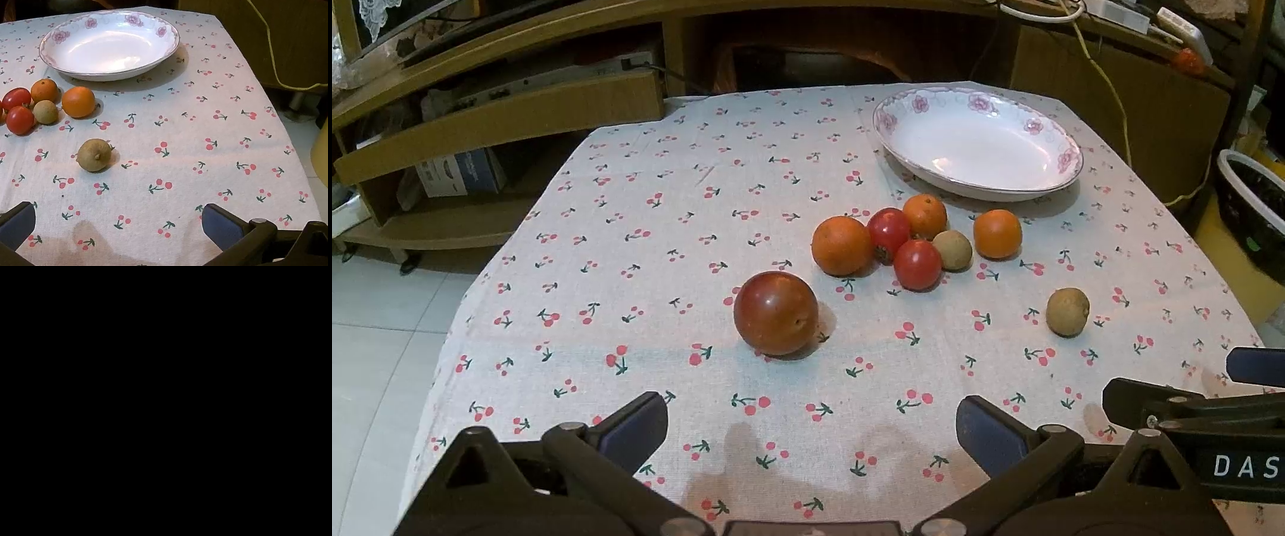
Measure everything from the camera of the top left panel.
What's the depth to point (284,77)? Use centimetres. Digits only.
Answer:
55
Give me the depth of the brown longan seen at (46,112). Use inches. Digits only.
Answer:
10
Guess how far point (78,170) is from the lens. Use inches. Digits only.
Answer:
8
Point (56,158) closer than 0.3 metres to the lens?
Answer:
Yes
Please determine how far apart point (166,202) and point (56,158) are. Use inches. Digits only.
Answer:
4
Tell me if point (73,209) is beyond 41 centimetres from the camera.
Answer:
No
